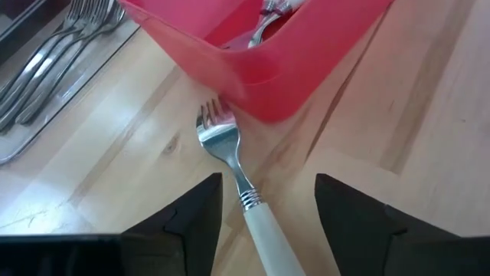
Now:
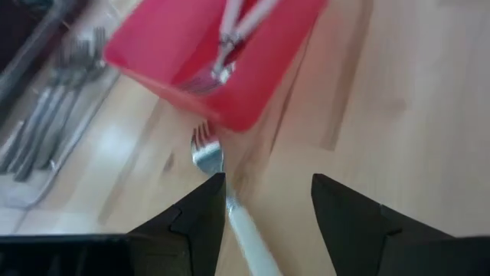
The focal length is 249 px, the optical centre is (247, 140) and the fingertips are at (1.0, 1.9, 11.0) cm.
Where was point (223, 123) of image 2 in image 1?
[248, 110]
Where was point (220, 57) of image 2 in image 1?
[262, 27]
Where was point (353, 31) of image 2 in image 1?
[443, 22]
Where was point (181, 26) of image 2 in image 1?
out of view
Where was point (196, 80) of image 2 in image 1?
[225, 49]
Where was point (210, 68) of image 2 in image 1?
[248, 38]
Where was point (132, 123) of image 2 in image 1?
[137, 90]
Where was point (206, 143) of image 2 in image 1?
[217, 122]
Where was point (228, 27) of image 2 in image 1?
out of view
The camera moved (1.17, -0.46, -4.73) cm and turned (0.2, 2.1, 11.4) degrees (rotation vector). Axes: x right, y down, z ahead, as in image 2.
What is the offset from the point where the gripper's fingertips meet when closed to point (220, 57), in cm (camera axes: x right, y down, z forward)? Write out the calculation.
In image 1: (262, 27)
Lens distortion: small
With the camera's turn undone = (262, 27) rotated by (-0.2, -2.1, -11.4) degrees = (230, 28)
Parallax in y = 28 - 57 = -29 px
Pixels from centre = 28 - 140 = -112 px
Depth = (focal length * move down - pixels from centre * move ahead) / parallax = (249 * (-0.46) - (-112) * (-4.73)) / (-29) = (-114.54 - 529.76) / (-29) = -644.3 / (-29) = 22.2 cm
Right of the camera = (x - centre x) * depth / focal length = (220 - 247) * 22.2 / 249 = -2.4 cm
Down from the camera = (y - centre y) * depth / focal length = (57 - 140) * 22.2 / 249 = -7.4 cm
From the fingertips = (right, down, depth) - fingertips = (-2.4, -7.4, 22.2) - (1.0, 1.9, 11.0) = (-3.4, -9.3, 11.2) cm
If I closed now, would that point be between the fingertips? no
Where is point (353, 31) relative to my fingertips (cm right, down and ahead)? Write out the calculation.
In image 1: (443, 22)
Lens distortion: small
With the camera's turn undone = (443, 22) rotated by (-0.2, -2.1, -11.4) degrees = (402, -8)
Parallax in x = 402 - 353 = 49 px
Pixels from centre = 402 - 247 = 155 px
Depth = (focal length * move right - pixels from centre * move ahead) / parallax = (249 * 1.17 - 155 * (-4.73)) / 49 = (291.33 - (-733.15)) / 49 = 1024.48 / 49 = 20.9 cm
Right of the camera ~ 9.0 cm
Down from the camera ~ -9.2 cm
From the fingertips = (right, down, depth) - fingertips = (9.0, -9.2, 20.9) - (1.0, 1.9, 11.0) = (8.0, -11.1, 9.9) cm
If I closed now, would that point be between the fingertips? no
